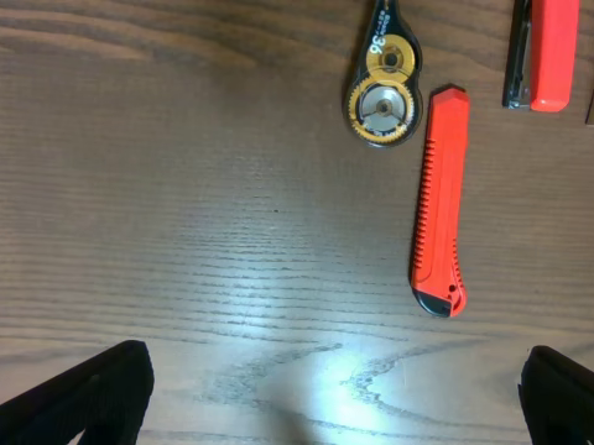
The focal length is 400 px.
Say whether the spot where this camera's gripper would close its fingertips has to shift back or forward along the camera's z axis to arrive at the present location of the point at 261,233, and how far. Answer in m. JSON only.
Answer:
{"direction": "forward", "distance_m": 0.170}

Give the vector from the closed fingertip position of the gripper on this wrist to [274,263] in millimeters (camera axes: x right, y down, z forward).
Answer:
(-23, -6, 175)

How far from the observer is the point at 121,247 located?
0.871 feet

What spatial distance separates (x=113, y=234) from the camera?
263 mm

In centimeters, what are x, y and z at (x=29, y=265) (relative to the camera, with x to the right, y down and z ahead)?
(-16.7, 2.7, 26.7)

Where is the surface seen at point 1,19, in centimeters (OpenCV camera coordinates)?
(-16.2, -11.3, 23.7)

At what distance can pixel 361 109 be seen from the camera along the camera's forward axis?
9.41 inches

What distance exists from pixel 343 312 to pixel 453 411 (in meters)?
0.122

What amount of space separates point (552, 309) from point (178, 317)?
268mm

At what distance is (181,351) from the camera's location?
0.281m

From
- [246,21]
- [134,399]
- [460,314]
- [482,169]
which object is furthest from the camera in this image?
[460,314]

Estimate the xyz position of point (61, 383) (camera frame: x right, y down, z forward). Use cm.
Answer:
(-4.1, 2.8, 7.4)

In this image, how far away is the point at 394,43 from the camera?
229 mm

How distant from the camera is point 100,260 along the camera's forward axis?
0.875 feet

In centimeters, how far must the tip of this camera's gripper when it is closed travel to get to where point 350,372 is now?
21.0

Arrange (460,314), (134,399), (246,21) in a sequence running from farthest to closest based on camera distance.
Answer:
(460,314), (246,21), (134,399)

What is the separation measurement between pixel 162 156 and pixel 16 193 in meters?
0.090

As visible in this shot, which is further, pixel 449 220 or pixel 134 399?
pixel 449 220

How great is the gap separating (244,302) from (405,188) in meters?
0.132

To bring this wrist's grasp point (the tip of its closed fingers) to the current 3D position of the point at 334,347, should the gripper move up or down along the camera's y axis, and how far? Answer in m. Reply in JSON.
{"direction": "down", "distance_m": 0.055}

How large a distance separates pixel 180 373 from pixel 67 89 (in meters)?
0.194

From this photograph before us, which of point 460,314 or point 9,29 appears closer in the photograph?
point 9,29

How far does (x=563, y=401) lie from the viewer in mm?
73

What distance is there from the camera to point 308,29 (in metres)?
0.239

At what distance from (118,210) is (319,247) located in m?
0.129

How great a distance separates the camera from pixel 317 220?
0.264 metres

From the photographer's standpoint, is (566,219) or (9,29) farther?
(566,219)
